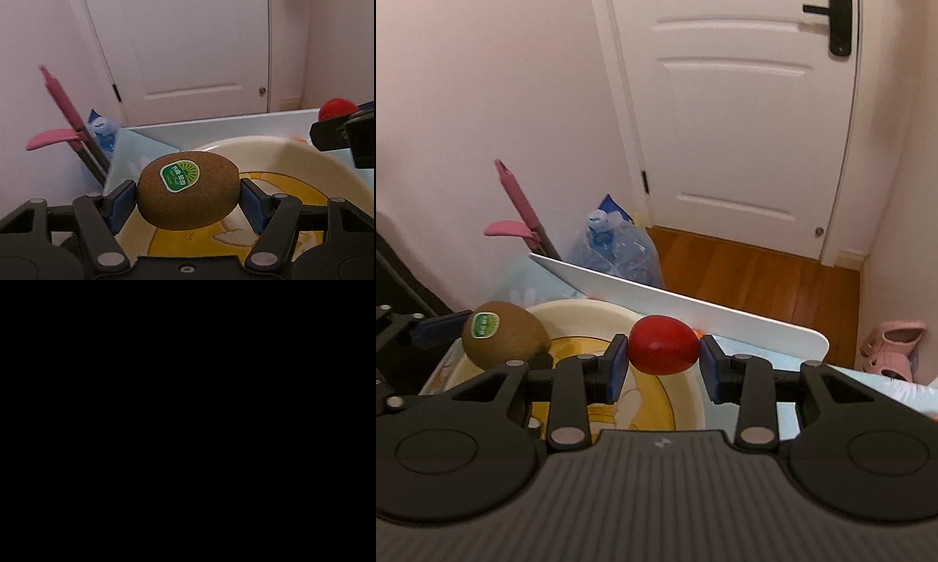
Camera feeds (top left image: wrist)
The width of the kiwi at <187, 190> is 56 mm.
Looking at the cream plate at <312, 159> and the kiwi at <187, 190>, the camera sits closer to the kiwi.
